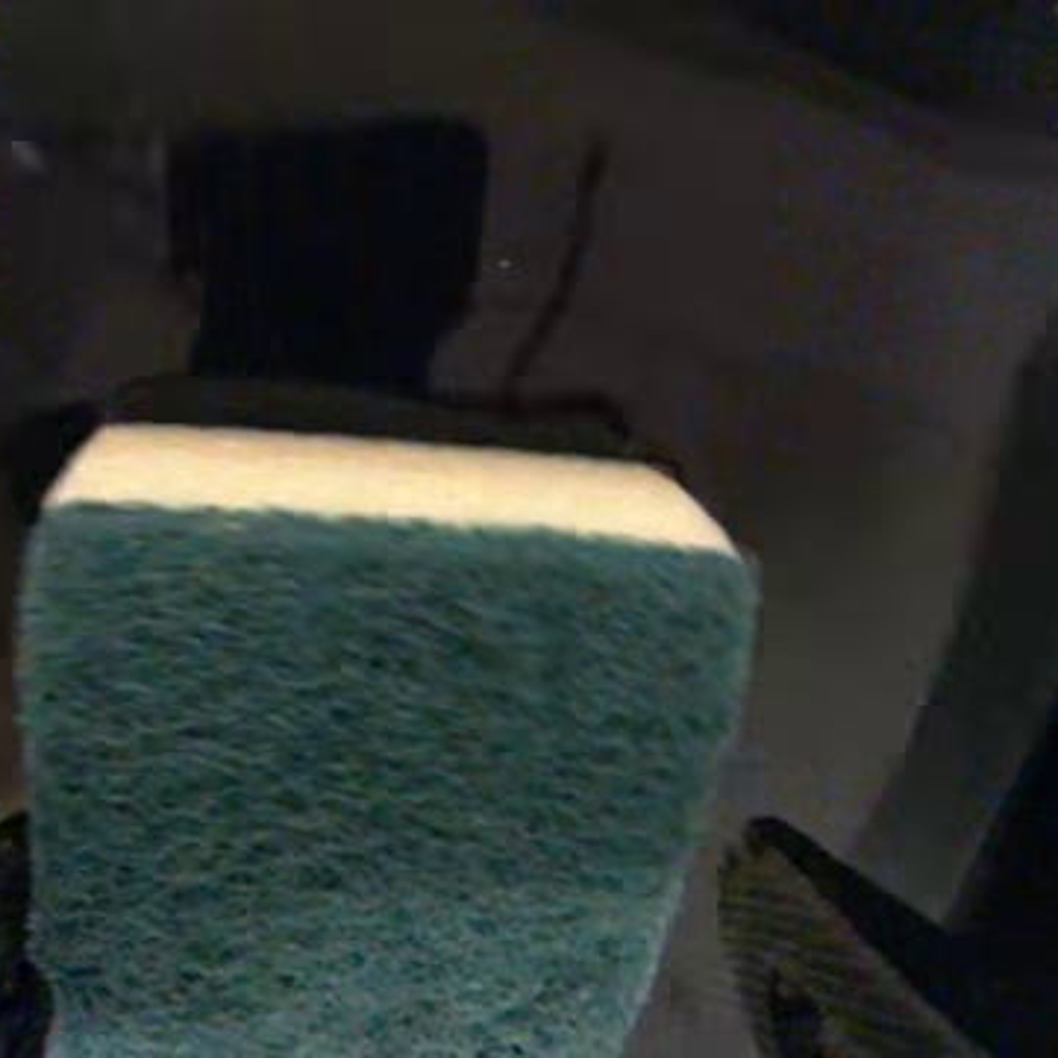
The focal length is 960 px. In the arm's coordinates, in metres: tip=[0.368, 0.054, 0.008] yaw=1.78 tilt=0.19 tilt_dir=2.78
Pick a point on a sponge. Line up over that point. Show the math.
Sponge: at (389, 677)
Spot straight below the gripper: (386, 868)
Gap right in the picture ~ 0.000 m
Gap up in the picture ~ 0.027 m
Picture right, in the arm's axes = (cos(yaw), sin(yaw)) = (cos(1.78), sin(1.78)) = (-0.208, 0.978)
Picture up, in the arm's axes = (-sin(yaw), cos(yaw)) = (-0.978, -0.208)
Move = gap right * picture right + gap up * picture up = 0.000 * (-0.208, 0.978) + 0.027 * (-0.978, -0.208) = (-0.026, -0.006) m
Goal = tip + move = (0.368, 0.054) + (-0.026, -0.006) = (0.342, 0.048) m
Length of the move = sqrt((-0.026)**2 + (-0.006)**2) = 0.027 m
Lined up to begin with (within 0.02 m)? 0.027 >= 0.02, so no
